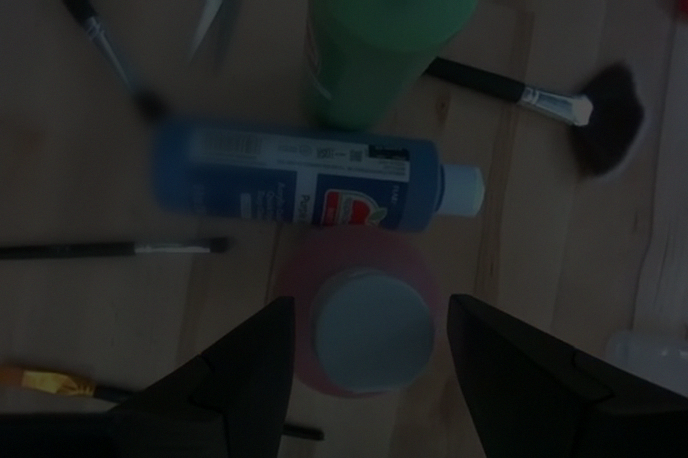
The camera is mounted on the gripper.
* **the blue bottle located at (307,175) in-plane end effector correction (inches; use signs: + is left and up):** [1.0, 0.5]
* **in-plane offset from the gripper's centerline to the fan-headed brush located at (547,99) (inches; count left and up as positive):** [-4.5, 1.7]
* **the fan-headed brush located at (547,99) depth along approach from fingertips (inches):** 7.1
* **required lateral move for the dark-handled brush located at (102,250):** left
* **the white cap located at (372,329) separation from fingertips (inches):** 0.4
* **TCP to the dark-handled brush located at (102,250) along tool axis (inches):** 5.1
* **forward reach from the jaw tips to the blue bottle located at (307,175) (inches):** 4.2
